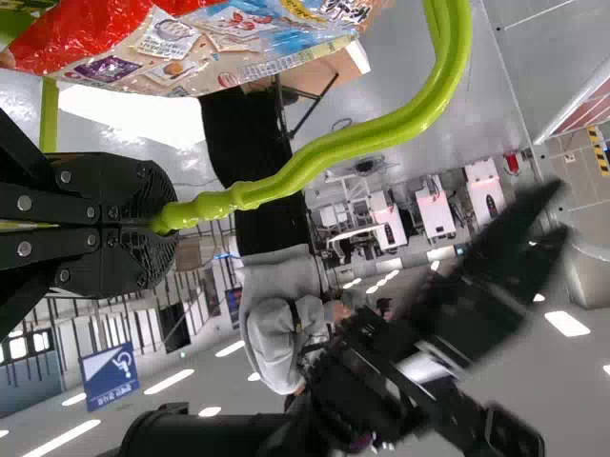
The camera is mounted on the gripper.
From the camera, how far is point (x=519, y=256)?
23.0 cm or so.

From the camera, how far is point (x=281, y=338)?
142.5 cm or so.

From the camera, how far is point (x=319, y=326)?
147.0 cm or so.

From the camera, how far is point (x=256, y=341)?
143.9 cm or so.

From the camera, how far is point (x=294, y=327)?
146.0 cm or so.

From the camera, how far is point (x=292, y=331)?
144.7 cm or so.

